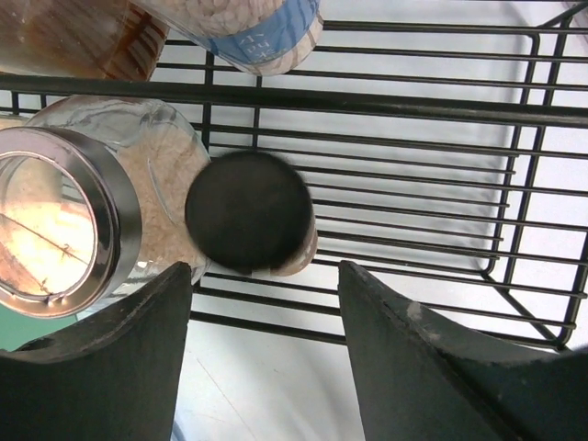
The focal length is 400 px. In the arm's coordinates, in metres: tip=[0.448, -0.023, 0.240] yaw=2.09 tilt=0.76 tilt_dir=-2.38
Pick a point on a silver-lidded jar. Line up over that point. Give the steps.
Silver-lidded jar: pixel (72, 183)
Going straight down, the gripper lands at: (319, 205)
Offset right in the image ~ -0.062 m
Offset up in the image ~ 0.033 m
Image right, in the arm's axes = (cos(yaw), sin(yaw)) = (cos(2.09), sin(2.09)) = (-0.496, 0.868)
Image up, in the arm's axes = (-sin(yaw), cos(yaw)) = (-0.868, -0.496)
Move = offset right * image right + offset up * image up = -0.062 * (-0.496, 0.868) + 0.033 * (-0.868, -0.496) = (0.002, -0.070) m
Goal = tip + move = (0.448, -0.023) + (0.002, -0.070) = (0.450, -0.093) m
Distance to move = sqrt(0.002**2 + (-0.070)**2) = 0.070 m
Lined up before moving (within 0.02 m)? 0.070 >= 0.02, so no
